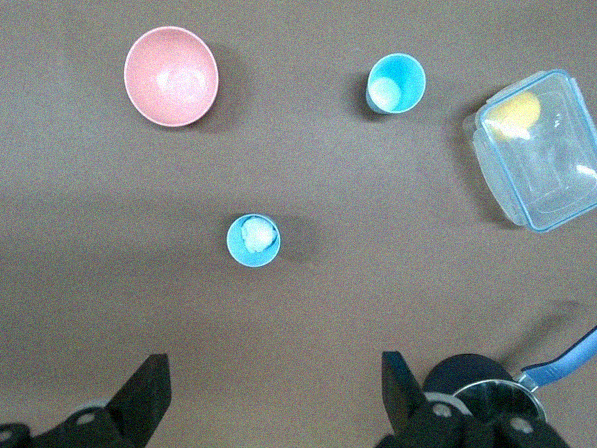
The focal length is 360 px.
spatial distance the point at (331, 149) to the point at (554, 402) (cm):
59.1
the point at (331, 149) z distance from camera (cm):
57.1
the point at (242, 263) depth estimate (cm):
56.9
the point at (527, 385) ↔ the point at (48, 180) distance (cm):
83.0
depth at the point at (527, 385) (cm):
55.2
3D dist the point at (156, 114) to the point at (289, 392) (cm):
51.3
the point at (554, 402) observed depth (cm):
63.1
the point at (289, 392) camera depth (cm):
64.1
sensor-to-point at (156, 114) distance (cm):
53.4
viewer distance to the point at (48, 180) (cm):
58.6
